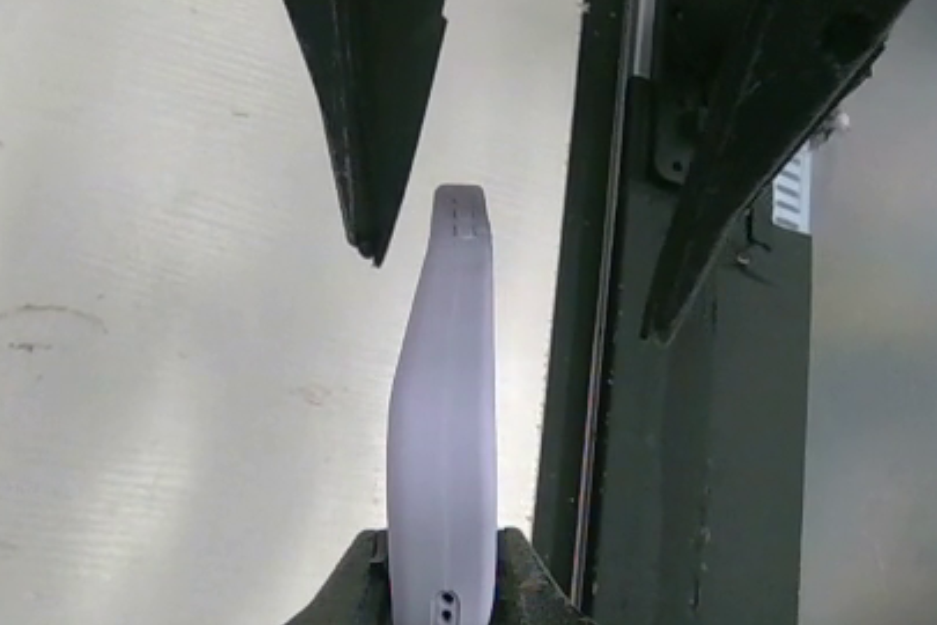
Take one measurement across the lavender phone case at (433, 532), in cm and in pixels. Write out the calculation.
Real size ≈ 1.2 cm
Edges: (387, 532), (496, 532)
Size in pixels = 496 − 387 = 109 px
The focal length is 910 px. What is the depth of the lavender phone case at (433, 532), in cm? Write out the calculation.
Distance from the camera = focal length × real size / size in pixels = 910 × 1.2 / 109 = 10.0 cm
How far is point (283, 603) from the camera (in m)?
0.381
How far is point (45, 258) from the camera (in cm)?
36.9
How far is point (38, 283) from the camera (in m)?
0.366
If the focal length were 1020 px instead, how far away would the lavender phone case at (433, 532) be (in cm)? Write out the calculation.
Distance from the camera = focal length × real size / size in pixels = 1020 × 1.2 / 109 = 11.2 cm
